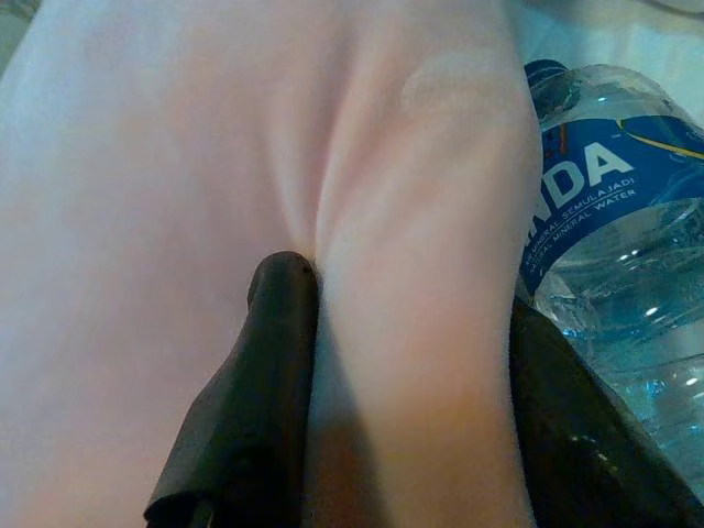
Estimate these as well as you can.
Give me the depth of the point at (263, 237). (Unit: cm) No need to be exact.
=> I'd say 11 centimeters.
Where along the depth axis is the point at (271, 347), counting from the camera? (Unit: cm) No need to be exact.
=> I'd estimate 7 centimeters.
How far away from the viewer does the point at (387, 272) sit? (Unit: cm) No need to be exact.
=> 8 centimeters or so.
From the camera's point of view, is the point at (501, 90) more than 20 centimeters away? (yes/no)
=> no
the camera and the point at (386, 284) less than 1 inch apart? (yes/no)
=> no
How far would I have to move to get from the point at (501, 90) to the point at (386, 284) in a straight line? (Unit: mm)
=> I'd say 48 millimeters.
